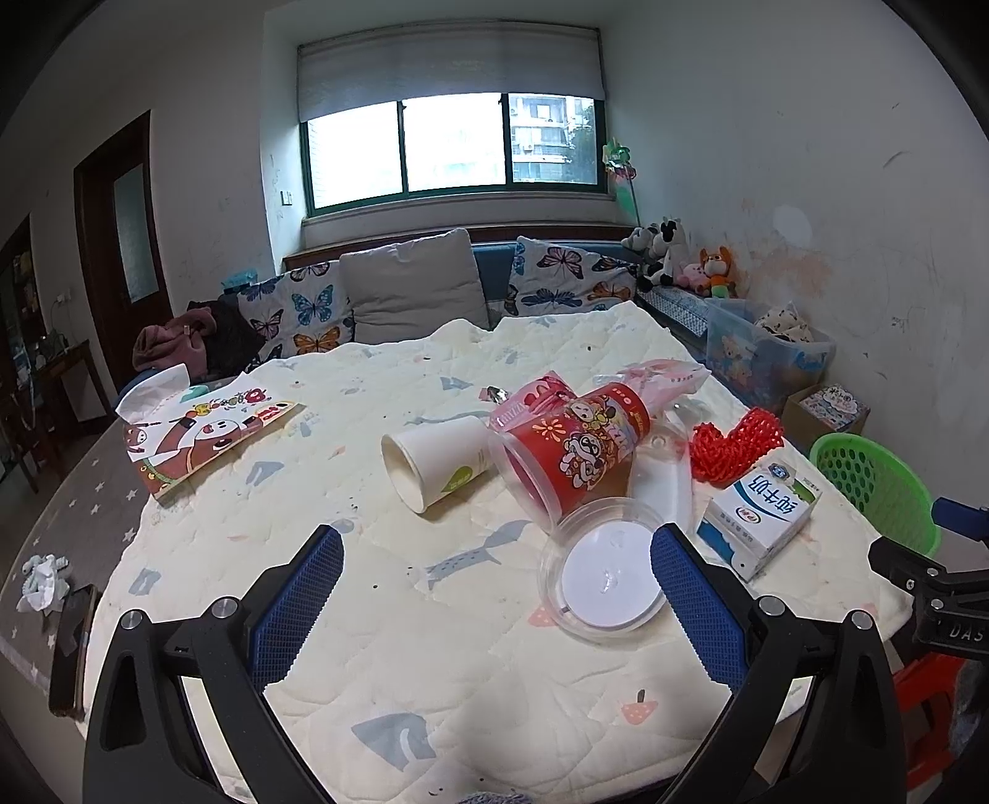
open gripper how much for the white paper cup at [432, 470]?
64mm
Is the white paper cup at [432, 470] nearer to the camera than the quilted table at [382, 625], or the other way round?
the quilted table
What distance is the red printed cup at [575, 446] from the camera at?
261mm
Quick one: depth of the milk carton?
227mm
